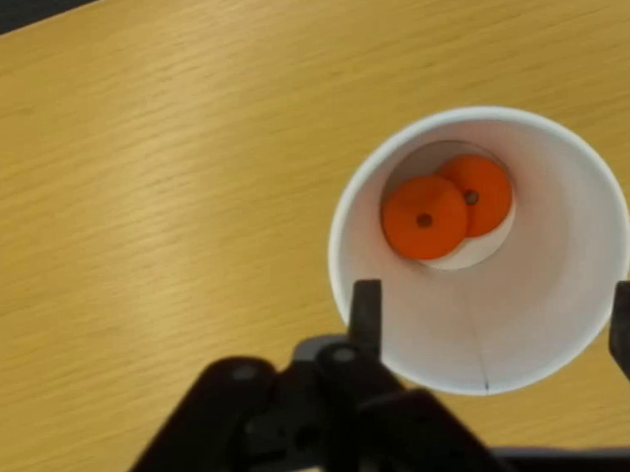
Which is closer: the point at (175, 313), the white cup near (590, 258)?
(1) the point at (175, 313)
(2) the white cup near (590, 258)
2
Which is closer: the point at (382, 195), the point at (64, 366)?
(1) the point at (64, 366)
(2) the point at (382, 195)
2
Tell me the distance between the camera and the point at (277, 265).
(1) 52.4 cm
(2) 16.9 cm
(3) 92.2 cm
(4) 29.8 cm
4
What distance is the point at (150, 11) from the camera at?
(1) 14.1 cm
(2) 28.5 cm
2
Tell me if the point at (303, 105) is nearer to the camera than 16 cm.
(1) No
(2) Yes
1
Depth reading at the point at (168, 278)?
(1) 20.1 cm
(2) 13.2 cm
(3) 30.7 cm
3
